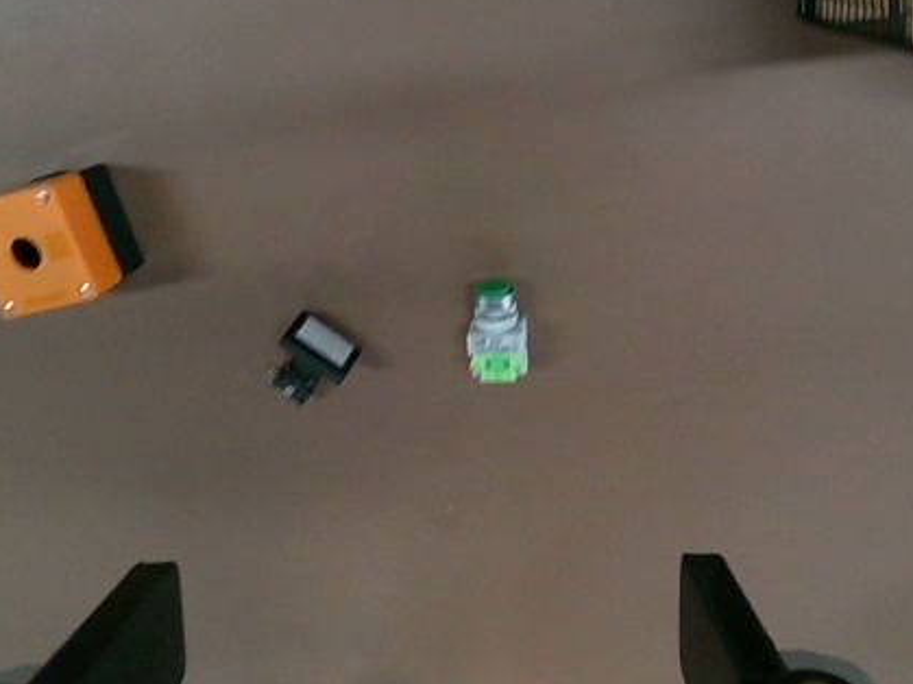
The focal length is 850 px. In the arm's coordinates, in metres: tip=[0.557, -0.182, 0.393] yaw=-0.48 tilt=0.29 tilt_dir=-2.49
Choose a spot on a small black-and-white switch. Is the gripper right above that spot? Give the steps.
Small black-and-white switch: at (314, 356)
Going straight down, the gripper lands at: (552, 139)
Gap right in the picture ≈ -0.157 m
Gap up in the picture ≈ -0.143 m
Picture right, in the arm's axes = (cos(yaw), sin(yaw)) = (cos(-0.48), sin(-0.48)) = (0.887, -0.462)
Picture up, in the arm's axes = (-sin(yaw), cos(yaw)) = (0.462, 0.887)
Move = gap right × picture right + gap up × picture up = -0.157 × (0.887, -0.462) + (-0.143) × (0.462, 0.887) = (-0.205, -0.054) m
Target = tip + move = (0.557, -0.182) + (-0.205, -0.054) = (0.352, -0.236) m
Length of the move = √((-0.205)² + (-0.054)²) = 0.212 m
Lined up (within 0.02 m)? 0.212 ≥ 0.02, so no
